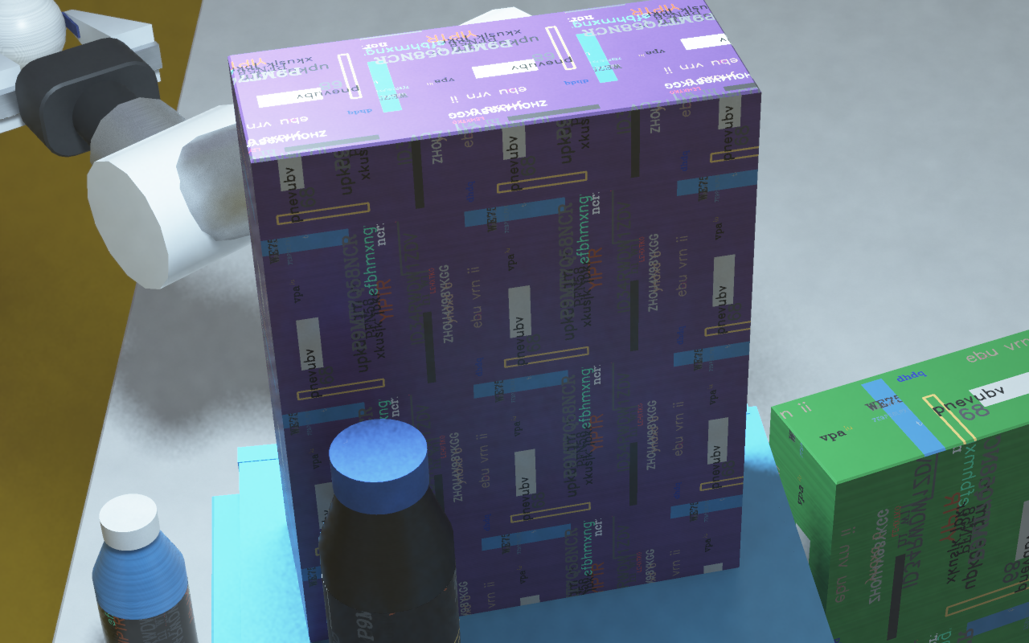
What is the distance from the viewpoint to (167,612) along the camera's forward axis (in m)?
1.117

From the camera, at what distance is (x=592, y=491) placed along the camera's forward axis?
0.730 m

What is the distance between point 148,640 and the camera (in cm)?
112.1

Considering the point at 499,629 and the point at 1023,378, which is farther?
the point at 1023,378

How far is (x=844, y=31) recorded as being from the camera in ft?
5.769

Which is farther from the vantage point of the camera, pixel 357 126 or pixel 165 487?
pixel 165 487

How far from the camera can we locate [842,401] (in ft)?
2.945

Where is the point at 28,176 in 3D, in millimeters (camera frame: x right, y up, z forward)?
(-634, 189, 2741)

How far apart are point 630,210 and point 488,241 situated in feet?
0.152

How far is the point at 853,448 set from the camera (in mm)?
872

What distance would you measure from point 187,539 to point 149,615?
168 mm

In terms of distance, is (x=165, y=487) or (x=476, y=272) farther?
(x=165, y=487)

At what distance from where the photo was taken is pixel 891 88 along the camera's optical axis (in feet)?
5.517

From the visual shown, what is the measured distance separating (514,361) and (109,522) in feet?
1.528

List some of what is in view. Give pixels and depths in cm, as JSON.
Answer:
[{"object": "box", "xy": [515, 284], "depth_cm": 67.1}]

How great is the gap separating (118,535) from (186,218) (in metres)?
0.172

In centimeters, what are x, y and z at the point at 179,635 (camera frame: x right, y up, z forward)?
(-18.0, -16.9, 113.2)

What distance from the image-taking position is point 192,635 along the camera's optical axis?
3.758 feet
